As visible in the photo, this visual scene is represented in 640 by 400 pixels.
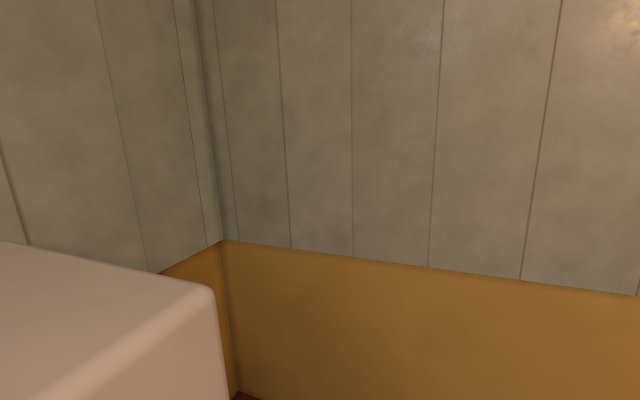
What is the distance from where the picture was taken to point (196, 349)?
30.1 centimetres

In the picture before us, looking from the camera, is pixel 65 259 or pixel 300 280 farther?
pixel 300 280

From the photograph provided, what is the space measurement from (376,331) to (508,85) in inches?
35.29

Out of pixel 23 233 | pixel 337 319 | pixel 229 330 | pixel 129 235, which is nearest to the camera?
pixel 23 233

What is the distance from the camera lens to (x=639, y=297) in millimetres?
710

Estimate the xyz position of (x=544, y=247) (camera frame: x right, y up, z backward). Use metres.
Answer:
(0.620, -0.131, -0.755)

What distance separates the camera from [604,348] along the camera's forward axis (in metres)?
0.766

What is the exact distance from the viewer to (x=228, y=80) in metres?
1.007

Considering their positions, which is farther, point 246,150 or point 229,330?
point 229,330

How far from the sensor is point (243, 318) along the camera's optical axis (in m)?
1.284

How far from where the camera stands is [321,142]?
928 millimetres

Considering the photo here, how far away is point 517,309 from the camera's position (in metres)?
0.827

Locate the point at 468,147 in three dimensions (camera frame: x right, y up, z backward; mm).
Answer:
(417, 147, -768)

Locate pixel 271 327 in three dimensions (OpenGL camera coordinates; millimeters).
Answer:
(-218, -573, -1229)

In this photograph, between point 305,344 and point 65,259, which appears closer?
point 65,259

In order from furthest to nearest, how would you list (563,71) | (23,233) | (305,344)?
(305,344)
(563,71)
(23,233)

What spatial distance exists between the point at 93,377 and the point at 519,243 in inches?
36.67

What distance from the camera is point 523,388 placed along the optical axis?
0.875 metres

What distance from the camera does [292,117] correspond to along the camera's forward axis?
0.946 m

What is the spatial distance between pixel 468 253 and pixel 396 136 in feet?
1.373

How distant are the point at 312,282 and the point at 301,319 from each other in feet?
0.635

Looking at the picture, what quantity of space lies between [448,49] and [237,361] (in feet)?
5.141

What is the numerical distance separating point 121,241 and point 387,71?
3.031ft
